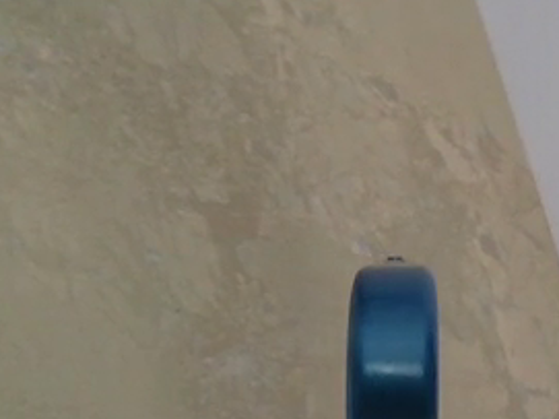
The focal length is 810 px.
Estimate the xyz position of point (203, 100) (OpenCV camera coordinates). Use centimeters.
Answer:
(-3.1, -4.6, 35.3)

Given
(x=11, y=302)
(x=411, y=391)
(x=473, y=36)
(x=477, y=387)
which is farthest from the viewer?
(x=473, y=36)

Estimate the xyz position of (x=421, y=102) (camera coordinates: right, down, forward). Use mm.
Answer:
(82, -61, 460)

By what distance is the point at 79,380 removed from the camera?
285mm

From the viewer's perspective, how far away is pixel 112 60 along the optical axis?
32.7 cm

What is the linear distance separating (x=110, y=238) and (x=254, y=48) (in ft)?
0.403

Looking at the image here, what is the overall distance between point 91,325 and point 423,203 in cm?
20.9

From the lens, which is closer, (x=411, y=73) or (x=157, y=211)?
(x=157, y=211)

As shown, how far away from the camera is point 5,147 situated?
28.9cm

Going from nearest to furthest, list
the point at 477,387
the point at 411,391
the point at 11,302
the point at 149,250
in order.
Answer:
1. the point at 411,391
2. the point at 11,302
3. the point at 149,250
4. the point at 477,387

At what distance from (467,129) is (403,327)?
42.4 centimetres

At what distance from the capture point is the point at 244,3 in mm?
384

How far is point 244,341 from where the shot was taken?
33.5cm

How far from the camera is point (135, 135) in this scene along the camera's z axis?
1.068 ft

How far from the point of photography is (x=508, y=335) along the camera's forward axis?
0.463 metres

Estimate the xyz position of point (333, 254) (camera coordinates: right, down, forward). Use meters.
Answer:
(0.026, 0.022, 0.381)

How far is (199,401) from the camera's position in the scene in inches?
12.34

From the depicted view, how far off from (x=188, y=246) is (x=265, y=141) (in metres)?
0.069

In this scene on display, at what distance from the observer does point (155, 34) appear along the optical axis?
0.345 m

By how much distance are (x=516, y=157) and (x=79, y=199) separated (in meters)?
0.312

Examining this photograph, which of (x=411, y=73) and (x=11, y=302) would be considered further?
(x=411, y=73)

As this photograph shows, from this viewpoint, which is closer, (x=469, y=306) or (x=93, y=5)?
(x=93, y=5)

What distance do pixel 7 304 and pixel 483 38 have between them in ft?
1.183
